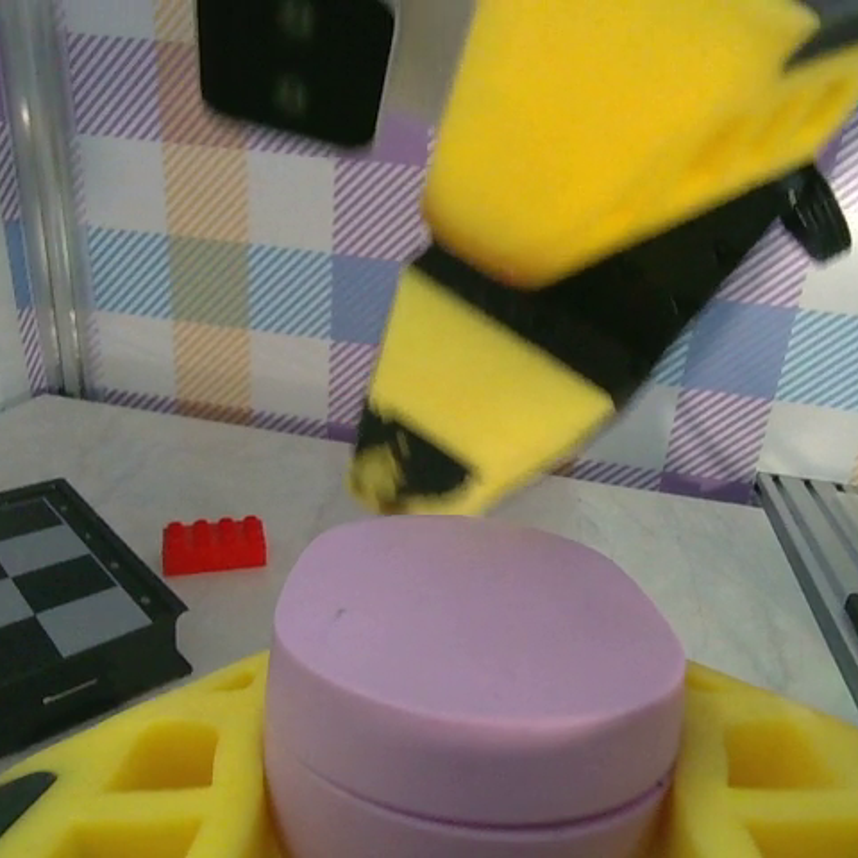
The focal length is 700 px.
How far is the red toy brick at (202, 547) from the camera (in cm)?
42.5
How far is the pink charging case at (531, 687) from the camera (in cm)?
5.6
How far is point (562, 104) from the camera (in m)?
0.067
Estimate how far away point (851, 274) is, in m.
0.613
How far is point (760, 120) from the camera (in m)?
0.075
